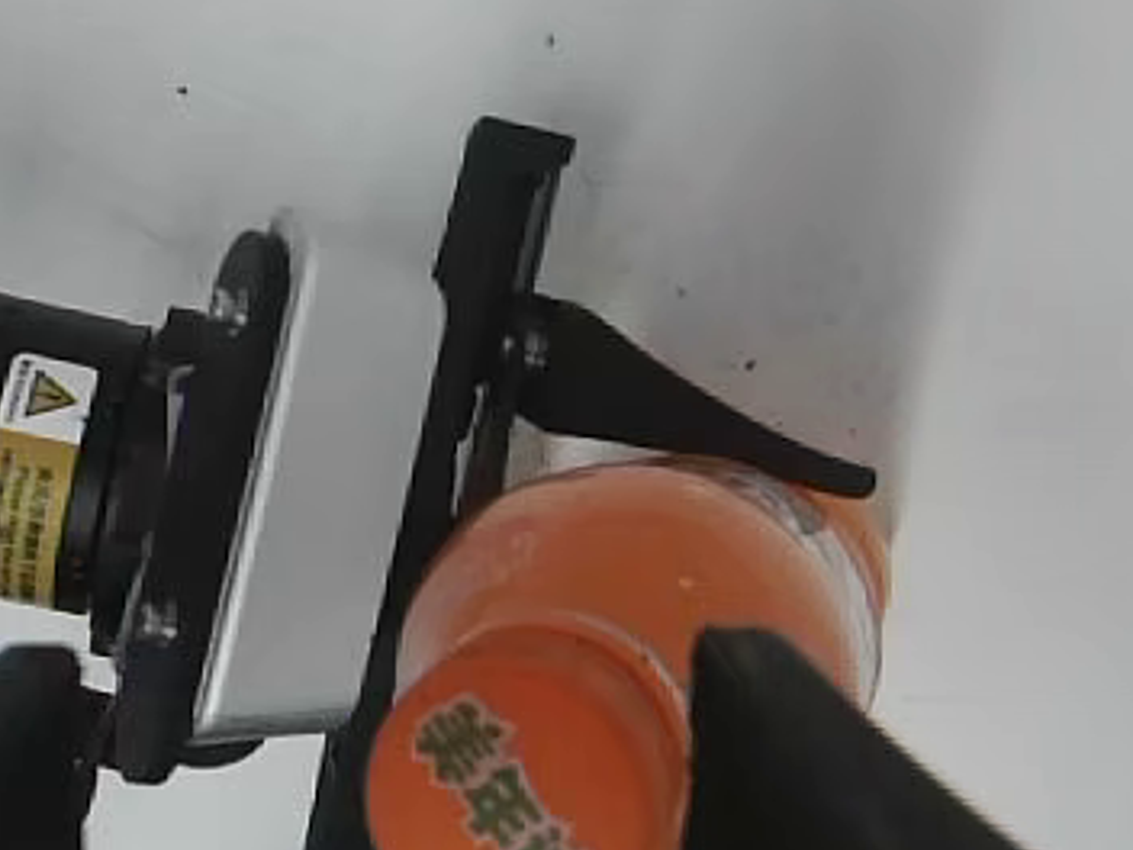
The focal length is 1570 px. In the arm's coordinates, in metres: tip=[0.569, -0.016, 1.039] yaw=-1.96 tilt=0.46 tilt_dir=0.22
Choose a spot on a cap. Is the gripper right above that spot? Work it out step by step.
Cap: pixel (526, 796)
Going straight down, the gripper lands at: (475, 665)
Gap right in the picture ≈ 0.005 m
Gap up in the picture ≈ -0.012 m
Picture right, in the arm's axes = (cos(yaw), sin(yaw)) = (cos(-1.96), sin(-1.96)) = (-0.379, -0.925)
Picture up, in the arm's axes = (-sin(yaw), cos(yaw)) = (0.925, -0.379)
Move = gap right × picture right + gap up × picture up = 0.005 × (-0.379, -0.925) + (-0.012) × (0.925, -0.379) = (-0.013, 0.000) m
Goal = tip + move = (0.569, -0.016) + (-0.013, 0.000) = (0.556, -0.016) m
Distance to move = √((-0.013)² + 0.000²) = 0.013 m
Lined up (within 0.02 m)? 0.013 < 0.02, so yes
